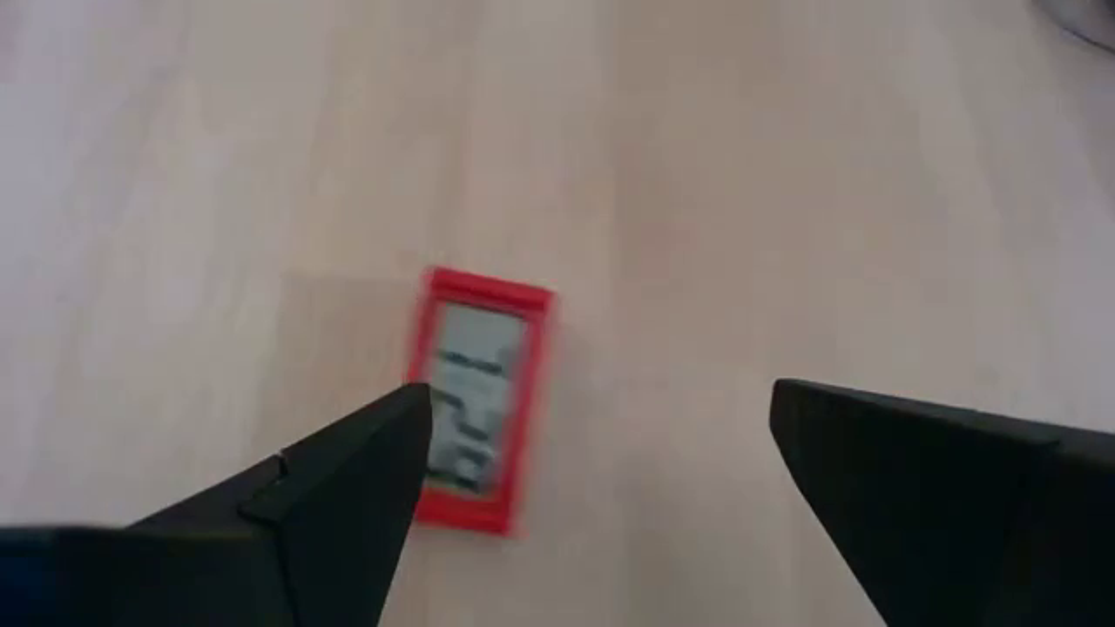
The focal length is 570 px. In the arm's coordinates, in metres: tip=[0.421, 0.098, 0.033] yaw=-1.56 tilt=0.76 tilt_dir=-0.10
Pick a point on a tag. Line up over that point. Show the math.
Tag: pixel (476, 396)
Where the gripper would land: (577, 447)
Gap right in the image: about -0.027 m
Gap up in the image: about 0.010 m
Image right, in the arm's axes = (cos(yaw), sin(yaw)) = (cos(-1.56), sin(-1.56)) = (0.011, -1.000)
Image up, in the arm's axes = (-sin(yaw), cos(yaw)) = (1.000, 0.011)
Move = gap right * image right + gap up * image up = -0.027 * (0.011, -1.000) + 0.010 * (1.000, 0.011) = (0.010, 0.027) m
Target = tip + move = (0.421, 0.098) + (0.010, 0.027) = (0.431, 0.125) m
Length of the move = sqrt(0.010^2 + 0.027^2) = 0.029 m
Lined up before moving (within 0.02 m)? 0.029 >= 0.02, so no
